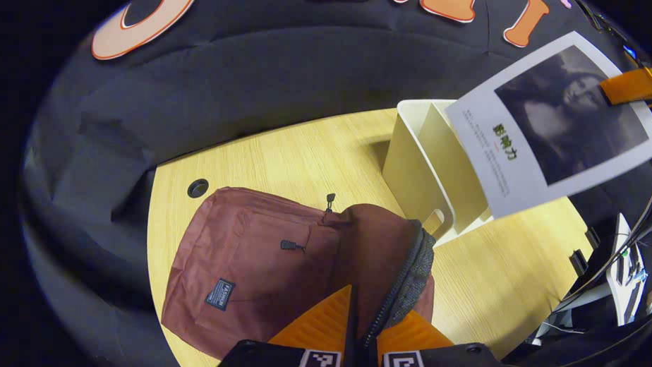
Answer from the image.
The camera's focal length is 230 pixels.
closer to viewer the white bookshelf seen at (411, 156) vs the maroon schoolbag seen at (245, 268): maroon schoolbag
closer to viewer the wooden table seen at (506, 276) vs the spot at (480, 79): wooden table seen at (506, 276)
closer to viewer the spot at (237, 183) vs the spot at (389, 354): spot at (389, 354)
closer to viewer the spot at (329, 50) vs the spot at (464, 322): spot at (464, 322)
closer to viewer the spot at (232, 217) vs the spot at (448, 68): spot at (232, 217)
